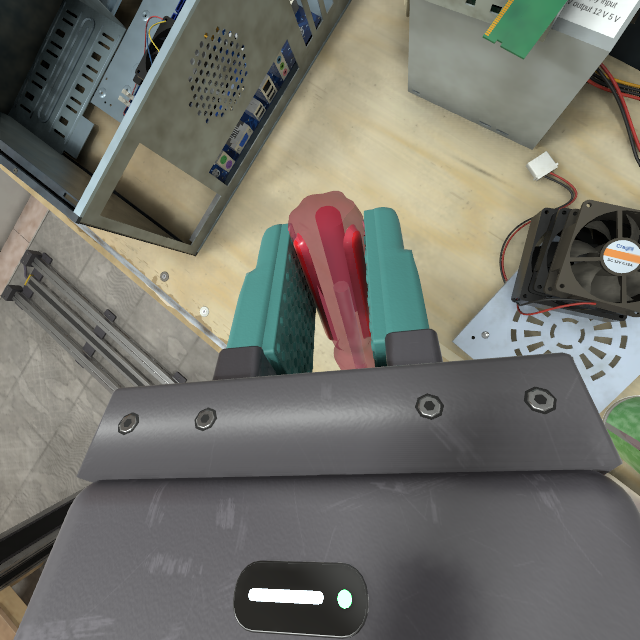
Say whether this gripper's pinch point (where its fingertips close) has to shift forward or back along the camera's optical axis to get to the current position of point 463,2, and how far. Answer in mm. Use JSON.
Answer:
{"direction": "forward", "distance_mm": 110}

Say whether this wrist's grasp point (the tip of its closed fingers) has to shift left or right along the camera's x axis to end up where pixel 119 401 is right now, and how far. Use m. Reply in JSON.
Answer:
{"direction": "left", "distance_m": 0.051}

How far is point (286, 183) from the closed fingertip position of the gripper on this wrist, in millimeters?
334

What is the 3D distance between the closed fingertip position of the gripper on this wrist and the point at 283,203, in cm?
32.6

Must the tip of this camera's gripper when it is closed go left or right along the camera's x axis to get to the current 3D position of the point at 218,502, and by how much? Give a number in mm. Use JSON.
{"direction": "left", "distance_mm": 23}

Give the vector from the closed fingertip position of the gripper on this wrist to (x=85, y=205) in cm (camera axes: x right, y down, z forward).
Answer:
(-20.0, -7.1, 15.7)

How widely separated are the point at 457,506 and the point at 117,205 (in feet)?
1.626

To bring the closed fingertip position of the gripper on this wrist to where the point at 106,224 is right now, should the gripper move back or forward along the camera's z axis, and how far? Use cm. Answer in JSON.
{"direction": "forward", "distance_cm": 18.6}

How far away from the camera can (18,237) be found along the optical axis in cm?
168.0

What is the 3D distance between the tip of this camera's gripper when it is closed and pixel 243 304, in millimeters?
47

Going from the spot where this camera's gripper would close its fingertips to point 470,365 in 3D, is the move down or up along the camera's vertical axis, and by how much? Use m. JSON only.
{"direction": "down", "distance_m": 0.032}

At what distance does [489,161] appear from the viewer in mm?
374

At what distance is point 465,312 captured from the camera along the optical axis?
1.252ft

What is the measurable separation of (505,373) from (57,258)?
2.041 metres

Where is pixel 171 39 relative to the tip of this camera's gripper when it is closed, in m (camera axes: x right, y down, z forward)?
(-0.120, -0.191, 0.136)

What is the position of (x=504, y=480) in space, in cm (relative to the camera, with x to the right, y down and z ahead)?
(2.8, 2.4, 5.2)

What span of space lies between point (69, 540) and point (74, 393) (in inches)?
76.31

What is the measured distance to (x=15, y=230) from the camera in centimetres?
168.7

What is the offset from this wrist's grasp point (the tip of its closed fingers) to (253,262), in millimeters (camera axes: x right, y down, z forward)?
(-90, -50, 309)

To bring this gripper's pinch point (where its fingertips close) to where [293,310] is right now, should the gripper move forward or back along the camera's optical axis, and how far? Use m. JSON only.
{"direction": "back", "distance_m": 0.022}
